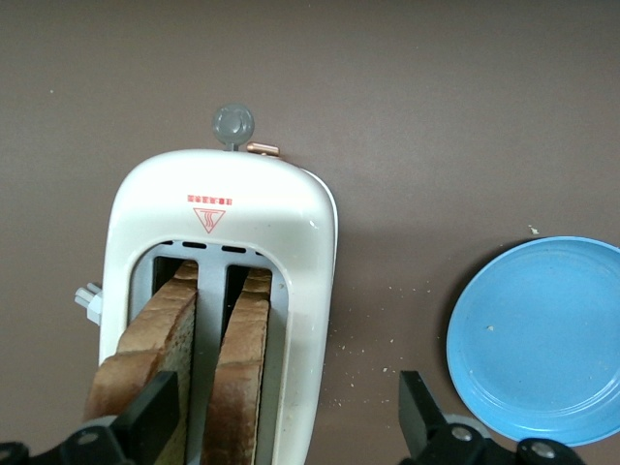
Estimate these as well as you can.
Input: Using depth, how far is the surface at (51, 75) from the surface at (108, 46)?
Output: Around 61 mm, point to point.
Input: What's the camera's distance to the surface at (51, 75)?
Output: Roughly 354 mm.
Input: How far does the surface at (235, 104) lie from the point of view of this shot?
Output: It's roughly 350 mm from the lens.
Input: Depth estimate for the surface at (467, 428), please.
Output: Roughly 104 mm.
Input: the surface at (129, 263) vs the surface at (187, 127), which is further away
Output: The surface at (187, 127).
